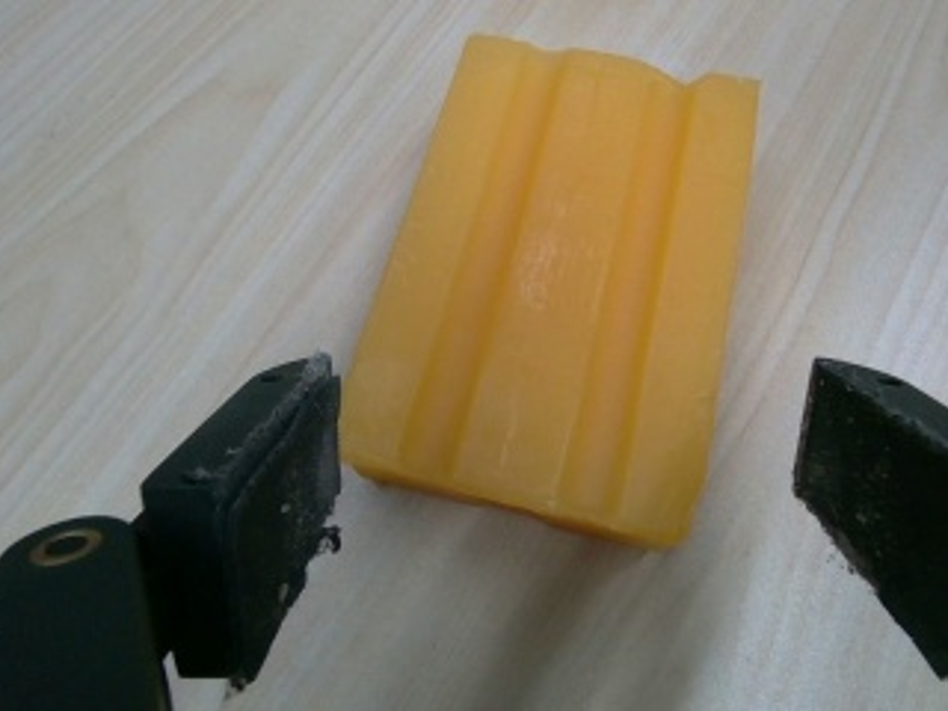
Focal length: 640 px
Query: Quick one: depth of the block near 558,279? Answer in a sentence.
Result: The distance between the camera and the block near 558,279 comes out to 13.0 centimeters.
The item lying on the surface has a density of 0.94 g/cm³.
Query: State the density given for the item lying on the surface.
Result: 0.94 g/cm³
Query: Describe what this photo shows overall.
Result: A yellow-orange block with two grooves running along its top lies on a pale wood-grain surface. Two dark gripper jaws with worn, scuffed faces come in from the lower left and the right, on either side of the block's near end.
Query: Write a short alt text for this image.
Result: Grooved yellow block between dark gripper jaws
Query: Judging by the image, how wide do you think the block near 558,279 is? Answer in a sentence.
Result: The real-world width of the block near 558,279 is close to 6.9 centimeters.
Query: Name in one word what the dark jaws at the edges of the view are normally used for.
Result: Gripping
